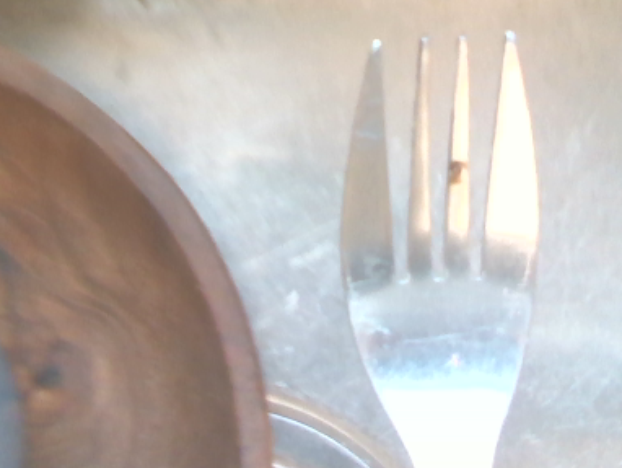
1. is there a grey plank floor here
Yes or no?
no
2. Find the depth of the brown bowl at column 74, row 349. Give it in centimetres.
21.3
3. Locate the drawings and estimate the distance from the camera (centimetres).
drawings not visible
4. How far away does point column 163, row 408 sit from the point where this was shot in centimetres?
20.5
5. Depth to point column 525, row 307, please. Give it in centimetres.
23.7
